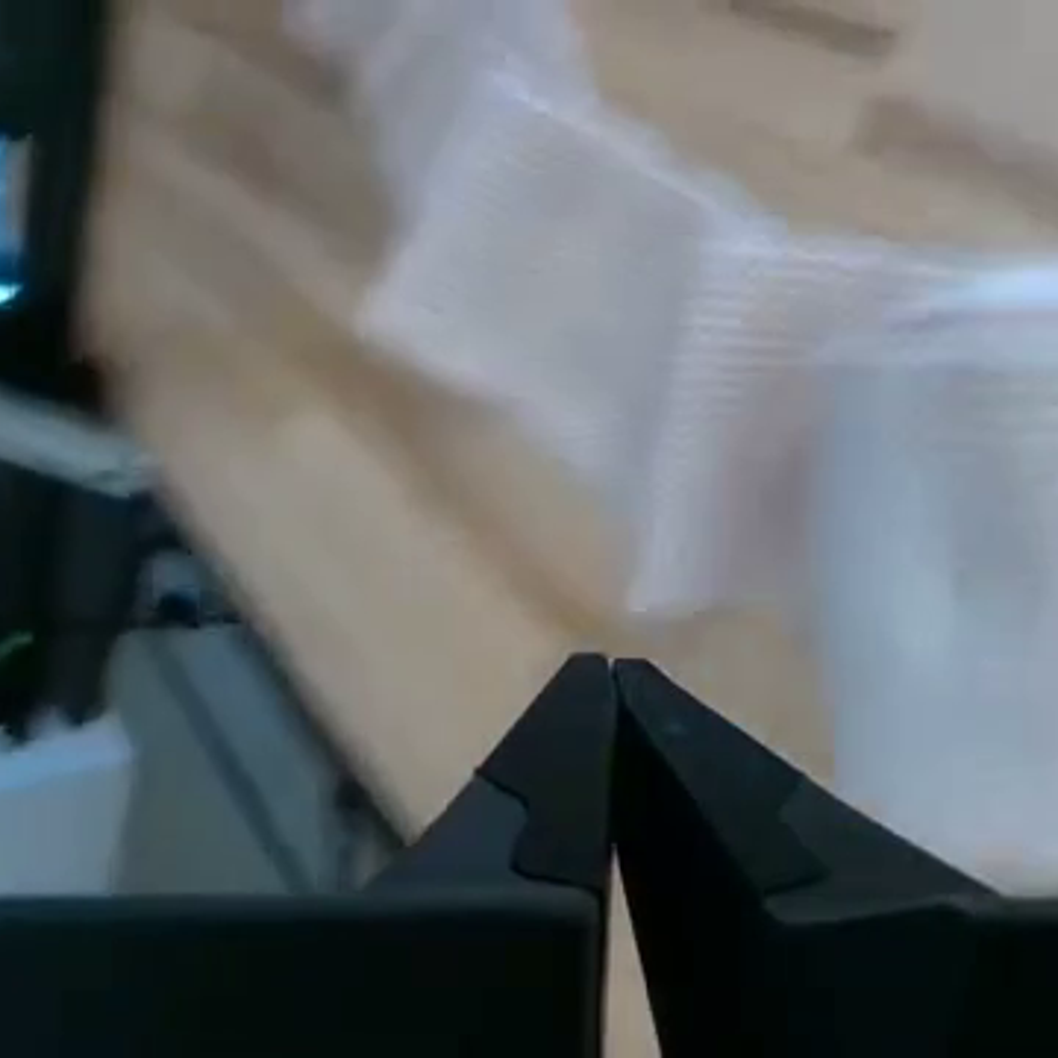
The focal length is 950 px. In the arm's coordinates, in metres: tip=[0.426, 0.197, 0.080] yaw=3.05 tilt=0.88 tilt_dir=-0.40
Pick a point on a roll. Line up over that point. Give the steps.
Roll: at (1006, 589)
Going straight down, the gripper lands at: (966, 596)
Error right in the picture ≈ 0.007 m
Error up in the picture ≈ 0.002 m
Picture right, in the arm's axes = (cos(yaw), sin(yaw)) = (cos(3.05), sin(3.05)) = (-0.996, 0.091)
Picture up, in the arm's axes = (-sin(yaw), cos(yaw)) = (-0.091, -0.996)
Move = error right * picture right + error up * picture up = 0.007 * (-0.996, 0.091) + 0.002 * (-0.091, -0.996) = (-0.007, -0.001) m
Target = tip + move = (0.426, 0.197) + (-0.007, -0.001) = (0.419, 0.196) m
Length of the move = sqrt((-0.007)^2 + (-0.001)^2) = 0.007 m
Lined up to begin with (within 0.02 m)? 0.007 < 0.02, so yes
